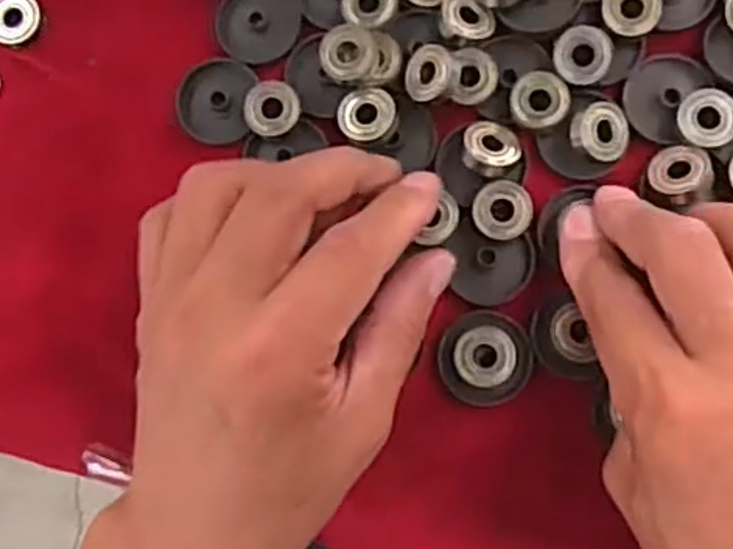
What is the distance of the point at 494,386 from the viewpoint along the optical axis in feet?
1.03

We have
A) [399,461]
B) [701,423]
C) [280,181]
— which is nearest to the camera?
[701,423]

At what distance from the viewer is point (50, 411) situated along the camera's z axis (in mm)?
343

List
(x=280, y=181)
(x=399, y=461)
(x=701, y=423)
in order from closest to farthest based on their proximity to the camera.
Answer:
(x=701, y=423), (x=280, y=181), (x=399, y=461)

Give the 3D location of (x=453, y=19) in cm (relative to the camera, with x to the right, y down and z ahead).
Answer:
(3.3, -9.6, 33.5)

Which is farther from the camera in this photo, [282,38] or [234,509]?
[282,38]

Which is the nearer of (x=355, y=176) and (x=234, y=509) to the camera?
(x=234, y=509)

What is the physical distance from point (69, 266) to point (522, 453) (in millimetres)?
184

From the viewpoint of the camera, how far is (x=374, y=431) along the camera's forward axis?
27.9 centimetres

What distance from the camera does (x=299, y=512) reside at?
26.6cm

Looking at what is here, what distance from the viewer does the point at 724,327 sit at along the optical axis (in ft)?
0.83

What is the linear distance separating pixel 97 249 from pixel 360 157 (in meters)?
0.12

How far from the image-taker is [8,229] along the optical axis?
1.157 feet

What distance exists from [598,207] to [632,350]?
0.220 ft

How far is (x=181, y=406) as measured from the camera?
10.39 inches

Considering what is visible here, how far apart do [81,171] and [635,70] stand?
0.22 m

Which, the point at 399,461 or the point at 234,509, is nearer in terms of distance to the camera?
the point at 234,509

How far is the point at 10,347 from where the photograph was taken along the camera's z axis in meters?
0.34

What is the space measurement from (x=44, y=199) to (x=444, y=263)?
0.540ft

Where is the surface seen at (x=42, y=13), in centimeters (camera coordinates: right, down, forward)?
(-13.0, -10.5, 36.5)

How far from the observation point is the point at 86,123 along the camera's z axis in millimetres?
361

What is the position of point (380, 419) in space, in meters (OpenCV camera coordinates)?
(0.004, 0.045, 0.280)

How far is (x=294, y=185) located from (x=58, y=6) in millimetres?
163
